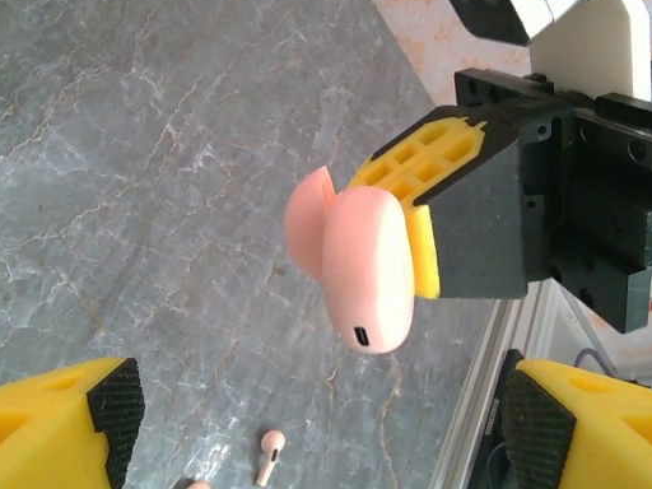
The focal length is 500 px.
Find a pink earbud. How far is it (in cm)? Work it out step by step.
Position in the image: (345, 240)
Opposite edges: (338, 194), (368, 353)
Size in pixels = √((368 − 338)² + (353 − 194)²) = 162 px
Physical size ≈ 4.3 cm
Distance from the camera = focal length × physical size / size in pixels = 500 × 4.3 / 162 = 13.3 cm
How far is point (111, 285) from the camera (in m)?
0.286
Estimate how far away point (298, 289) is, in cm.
38.5
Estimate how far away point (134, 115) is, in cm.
32.9
